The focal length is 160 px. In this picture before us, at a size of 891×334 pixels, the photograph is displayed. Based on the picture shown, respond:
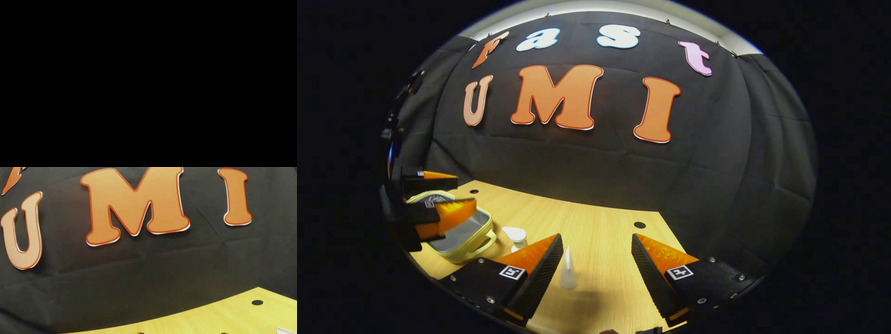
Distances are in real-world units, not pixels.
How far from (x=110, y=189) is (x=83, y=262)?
0.31 metres

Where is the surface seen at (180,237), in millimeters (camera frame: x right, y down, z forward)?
(125, -61, 604)

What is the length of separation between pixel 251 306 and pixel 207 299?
22.1cm

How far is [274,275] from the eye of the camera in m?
0.67

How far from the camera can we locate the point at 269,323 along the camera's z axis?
370mm

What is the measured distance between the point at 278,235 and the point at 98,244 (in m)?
0.90

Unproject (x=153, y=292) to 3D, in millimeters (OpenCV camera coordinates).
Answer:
(19, 196, 624)

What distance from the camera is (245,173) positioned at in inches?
23.38

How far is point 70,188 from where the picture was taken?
0.49m

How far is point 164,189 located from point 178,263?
0.34 meters

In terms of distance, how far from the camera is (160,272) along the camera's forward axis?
61.4 centimetres

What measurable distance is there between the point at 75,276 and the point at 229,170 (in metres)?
0.85

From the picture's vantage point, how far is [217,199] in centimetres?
60.2

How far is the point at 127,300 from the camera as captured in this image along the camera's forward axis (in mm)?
611

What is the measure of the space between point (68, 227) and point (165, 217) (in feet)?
1.20

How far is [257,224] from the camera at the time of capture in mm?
655

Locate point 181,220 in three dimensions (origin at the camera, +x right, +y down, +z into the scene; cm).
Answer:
(12.6, -13.9, 59.0)

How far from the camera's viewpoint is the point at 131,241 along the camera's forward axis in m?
0.57
